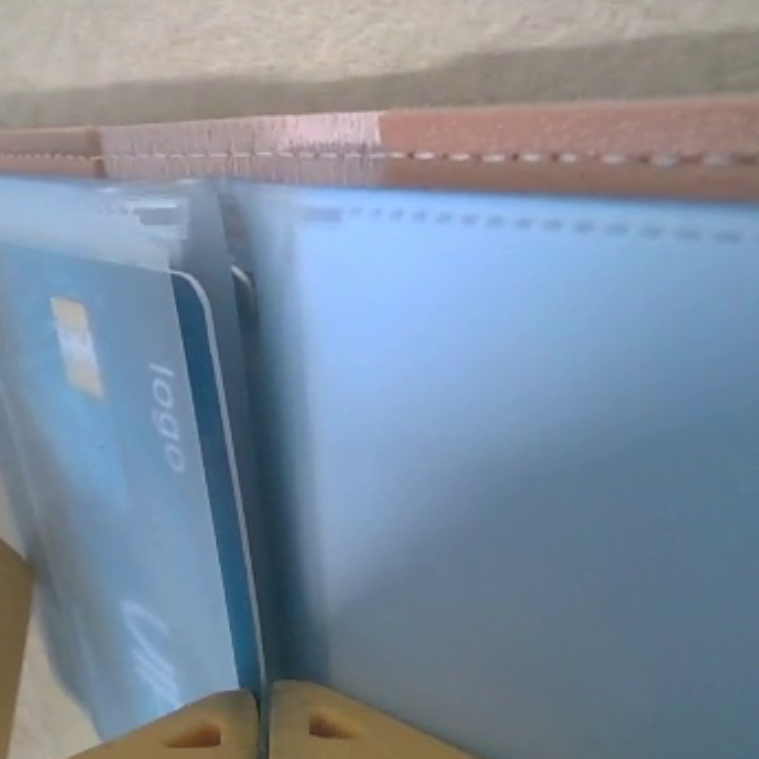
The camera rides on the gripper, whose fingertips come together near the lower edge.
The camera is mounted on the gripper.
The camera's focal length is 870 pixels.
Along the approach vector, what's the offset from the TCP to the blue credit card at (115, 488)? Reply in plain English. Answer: Only counting the approach direction, the blue credit card at (115, 488) is forward of the fingertip plane by 2 cm.
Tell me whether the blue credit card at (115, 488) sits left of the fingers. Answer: yes
